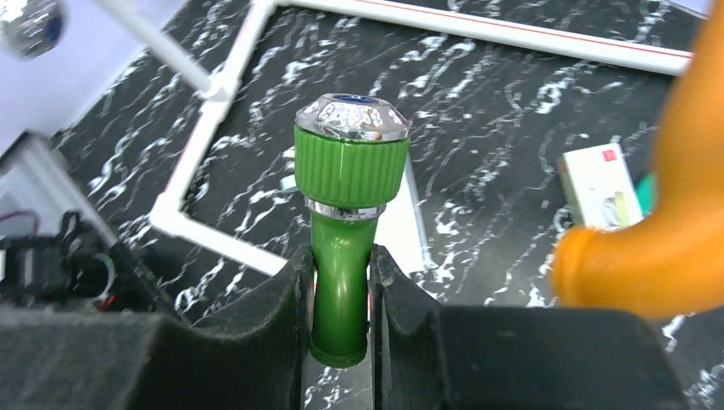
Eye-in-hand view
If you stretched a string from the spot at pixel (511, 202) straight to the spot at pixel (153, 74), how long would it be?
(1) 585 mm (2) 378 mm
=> 1
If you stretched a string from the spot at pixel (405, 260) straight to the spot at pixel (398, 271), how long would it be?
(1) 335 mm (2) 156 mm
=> 1
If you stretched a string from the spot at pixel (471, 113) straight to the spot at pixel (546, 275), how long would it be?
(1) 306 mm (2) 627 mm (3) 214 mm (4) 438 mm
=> 3
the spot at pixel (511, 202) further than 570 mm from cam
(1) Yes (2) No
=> 2
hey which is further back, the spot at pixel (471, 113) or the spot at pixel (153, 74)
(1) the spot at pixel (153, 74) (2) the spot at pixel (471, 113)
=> 1
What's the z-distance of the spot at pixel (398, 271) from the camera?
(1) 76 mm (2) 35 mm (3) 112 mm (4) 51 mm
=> 3
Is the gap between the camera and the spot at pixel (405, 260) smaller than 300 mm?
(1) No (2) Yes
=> 1
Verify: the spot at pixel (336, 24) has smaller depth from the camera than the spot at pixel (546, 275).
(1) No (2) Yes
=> 1
